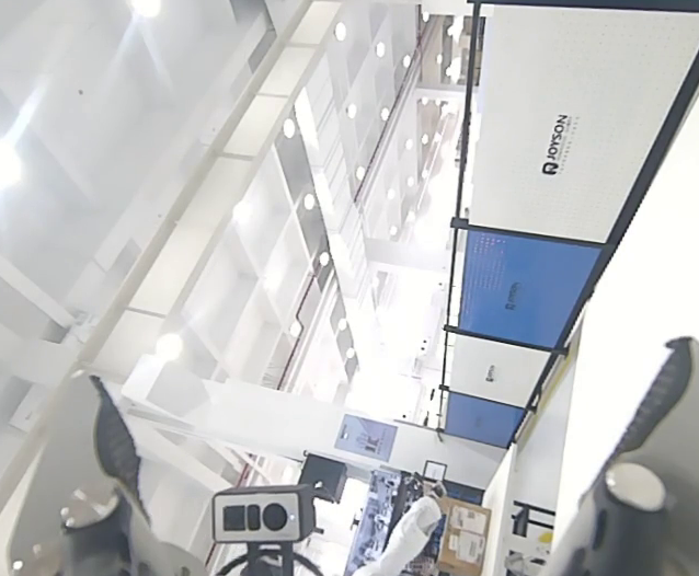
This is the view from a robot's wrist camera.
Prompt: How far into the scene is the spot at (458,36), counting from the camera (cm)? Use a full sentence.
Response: In this image, the depth of the spot at (458,36) is roughly 588.0 centimetres.

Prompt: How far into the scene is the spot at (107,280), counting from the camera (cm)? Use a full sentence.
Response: In this image, the depth of the spot at (107,280) is roughly 385.7 centimetres.

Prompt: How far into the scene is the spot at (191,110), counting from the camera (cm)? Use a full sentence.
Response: In this image, the depth of the spot at (191,110) is roughly 431.6 centimetres.

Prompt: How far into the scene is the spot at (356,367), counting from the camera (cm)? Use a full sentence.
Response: In this image, the depth of the spot at (356,367) is roughly 604.5 centimetres.

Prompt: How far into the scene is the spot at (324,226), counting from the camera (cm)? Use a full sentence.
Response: In this image, the depth of the spot at (324,226) is roughly 574.0 centimetres.

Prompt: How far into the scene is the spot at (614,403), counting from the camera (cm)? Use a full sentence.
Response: In this image, the depth of the spot at (614,403) is roughly 44.7 centimetres.

